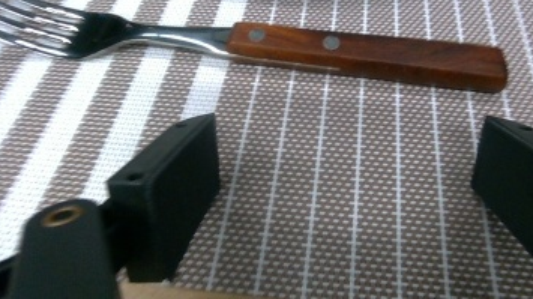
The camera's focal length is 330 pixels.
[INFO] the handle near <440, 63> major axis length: 0.097m
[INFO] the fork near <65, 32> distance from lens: 0.128m
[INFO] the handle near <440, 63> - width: 0.015m
